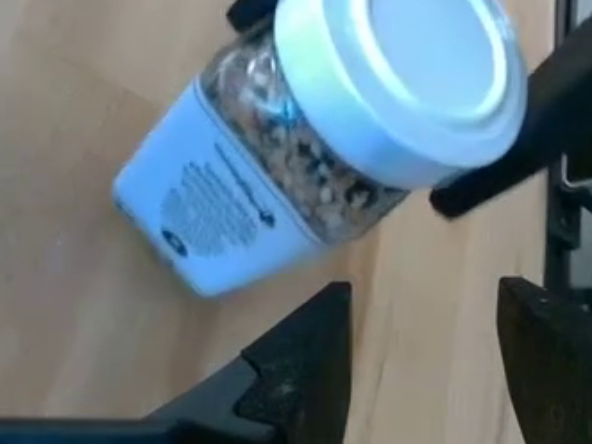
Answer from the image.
Which way, up or down in its own camera frame, should the end effector shift to point directly at the cap? -> up
To aim at the white-capped spice jar, must I shift up or down in what my camera sees? -> up
What's the horizontal offset of the white-capped spice jar from the tool tip in this view? -> left: 1.1 centimetres
Quick one: lateral offset from the jaws to the cap? -> left: 0.6 centimetres
